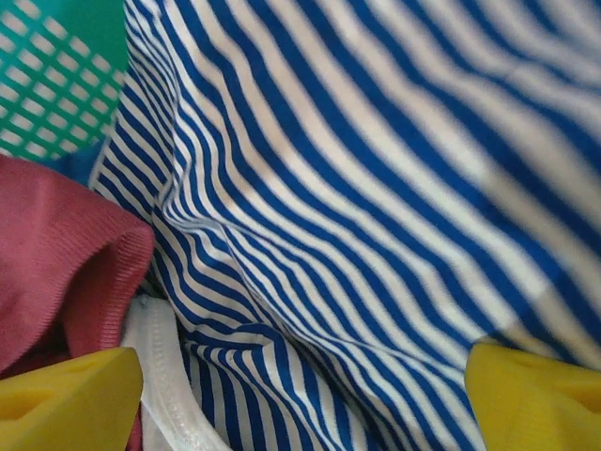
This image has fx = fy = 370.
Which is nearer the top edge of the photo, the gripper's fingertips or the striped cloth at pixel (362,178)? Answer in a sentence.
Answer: The striped cloth at pixel (362,178) is nearer the top of the photo than the gripper's fingertips.
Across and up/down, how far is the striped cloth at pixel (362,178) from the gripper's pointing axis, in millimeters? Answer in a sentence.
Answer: To center the striped cloth at pixel (362,178) on the tool axis, the gripper moves 15 millimeters right and 43 millimeters up.
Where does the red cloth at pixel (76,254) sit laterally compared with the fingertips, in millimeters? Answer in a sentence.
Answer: The horizontal offset in the image from the tool tip to the red cloth at pixel (76,254) is 85 millimeters left.
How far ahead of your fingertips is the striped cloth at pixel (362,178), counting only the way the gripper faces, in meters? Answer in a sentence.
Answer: To be level with the striped cloth at pixel (362,178), the gripper must still advance 0.02 meters.
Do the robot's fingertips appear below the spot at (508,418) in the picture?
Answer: No.
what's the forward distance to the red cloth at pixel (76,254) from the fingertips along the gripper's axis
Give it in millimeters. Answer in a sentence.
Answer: The forward offset of the red cloth at pixel (76,254) from the gripper's fingertips along the gripper's axis is 52 millimeters.
